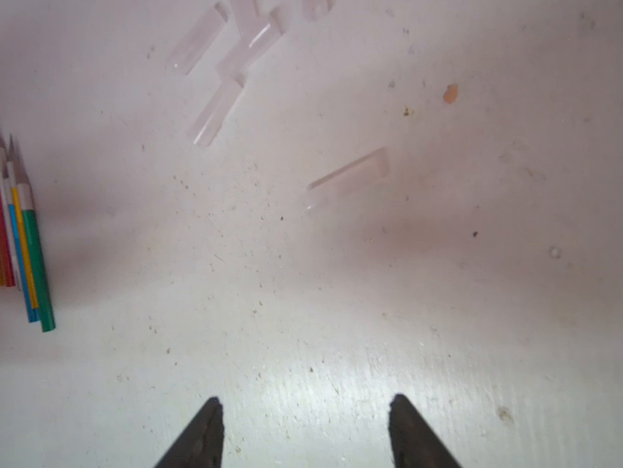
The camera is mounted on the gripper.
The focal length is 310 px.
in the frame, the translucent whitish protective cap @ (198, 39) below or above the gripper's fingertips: above
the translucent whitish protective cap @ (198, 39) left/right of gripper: left
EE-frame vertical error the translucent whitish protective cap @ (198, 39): up by 4 inches
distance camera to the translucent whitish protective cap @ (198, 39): 7 inches
